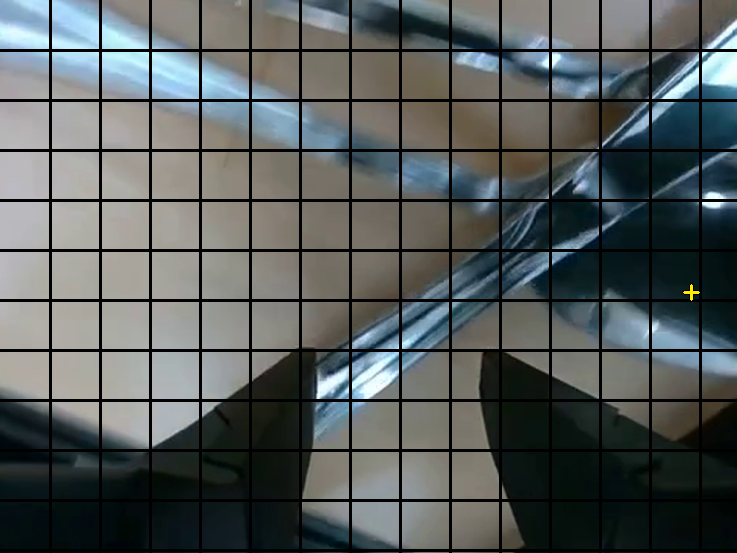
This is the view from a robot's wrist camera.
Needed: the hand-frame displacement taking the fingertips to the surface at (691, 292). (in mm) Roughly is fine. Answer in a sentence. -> My fingers reach the surface at (691, 292) once I move 58 mm right, 18 mm up and 3 mm back.
